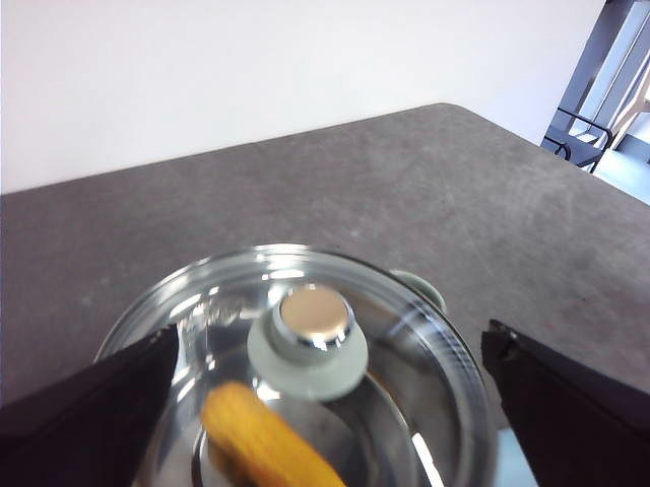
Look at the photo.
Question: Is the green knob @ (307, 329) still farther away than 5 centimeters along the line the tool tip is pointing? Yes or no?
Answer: yes

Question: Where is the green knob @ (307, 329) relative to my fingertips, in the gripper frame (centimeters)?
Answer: 1.4 to the left, 6.0 down, 10.4 forward

